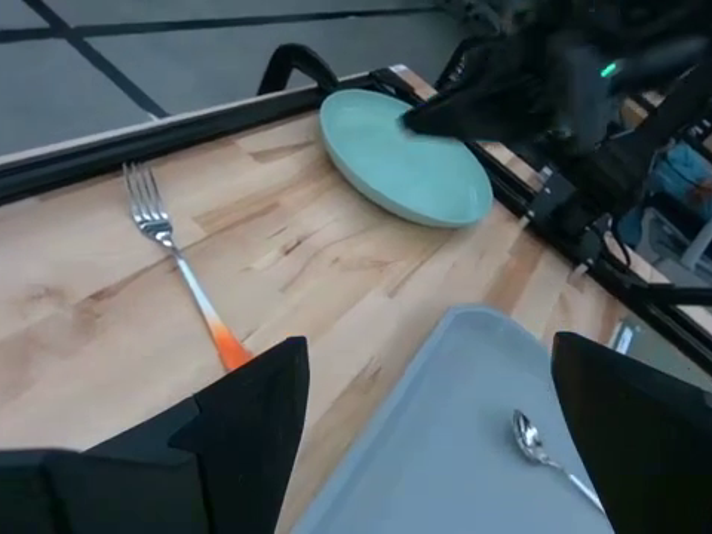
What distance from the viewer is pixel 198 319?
0.369m

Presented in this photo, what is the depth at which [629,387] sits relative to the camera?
0.074 m

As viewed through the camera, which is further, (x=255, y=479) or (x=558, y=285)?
(x=558, y=285)

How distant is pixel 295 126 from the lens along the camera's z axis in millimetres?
599

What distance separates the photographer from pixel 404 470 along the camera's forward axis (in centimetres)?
35.8

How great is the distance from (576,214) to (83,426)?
25.00 inches

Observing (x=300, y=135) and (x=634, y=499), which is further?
(x=300, y=135)

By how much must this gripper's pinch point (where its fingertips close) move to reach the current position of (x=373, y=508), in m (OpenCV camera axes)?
(-0.005, 0.147, 0.221)

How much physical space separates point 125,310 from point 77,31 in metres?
2.221

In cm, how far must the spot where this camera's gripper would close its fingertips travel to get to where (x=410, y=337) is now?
34.9

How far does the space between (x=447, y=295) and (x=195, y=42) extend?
7.882ft

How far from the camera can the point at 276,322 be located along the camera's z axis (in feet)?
1.306

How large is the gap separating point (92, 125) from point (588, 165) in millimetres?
1700

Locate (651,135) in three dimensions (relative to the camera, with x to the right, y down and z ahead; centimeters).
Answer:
(36.4, -16.2, 56.7)

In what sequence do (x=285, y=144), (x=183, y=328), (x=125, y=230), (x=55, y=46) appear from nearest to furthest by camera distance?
(x=183, y=328) → (x=125, y=230) → (x=285, y=144) → (x=55, y=46)

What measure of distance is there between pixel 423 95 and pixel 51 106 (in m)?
1.489

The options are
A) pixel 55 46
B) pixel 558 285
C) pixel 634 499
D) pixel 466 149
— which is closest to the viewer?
pixel 634 499

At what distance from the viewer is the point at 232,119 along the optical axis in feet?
1.754

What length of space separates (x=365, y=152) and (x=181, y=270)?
1.057ft

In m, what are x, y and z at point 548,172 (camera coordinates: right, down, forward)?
(0.348, -0.170, 0.850)

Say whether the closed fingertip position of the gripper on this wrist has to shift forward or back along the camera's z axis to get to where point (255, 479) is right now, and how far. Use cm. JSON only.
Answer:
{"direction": "back", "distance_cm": 3.2}

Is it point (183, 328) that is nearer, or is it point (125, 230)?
point (183, 328)

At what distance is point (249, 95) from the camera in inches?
91.57

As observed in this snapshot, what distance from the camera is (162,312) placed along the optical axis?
0.360 metres

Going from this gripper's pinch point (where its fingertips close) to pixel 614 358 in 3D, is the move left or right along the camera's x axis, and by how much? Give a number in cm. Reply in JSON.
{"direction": "right", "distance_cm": 3.1}

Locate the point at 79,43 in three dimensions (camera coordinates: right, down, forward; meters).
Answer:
(-1.119, -0.906, 2.016)

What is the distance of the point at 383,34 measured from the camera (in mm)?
3752
